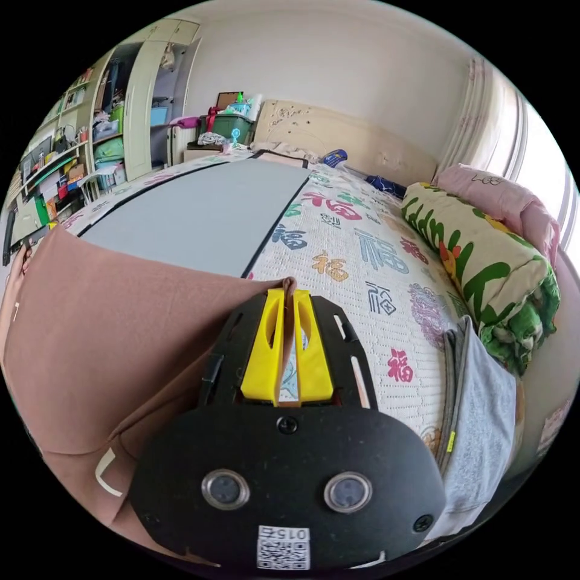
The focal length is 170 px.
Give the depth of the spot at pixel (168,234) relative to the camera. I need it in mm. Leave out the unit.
306
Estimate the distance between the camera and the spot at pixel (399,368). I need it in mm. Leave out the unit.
239
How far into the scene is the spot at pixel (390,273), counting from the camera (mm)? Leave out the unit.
418
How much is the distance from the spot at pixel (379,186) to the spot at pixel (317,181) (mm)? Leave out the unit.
1192
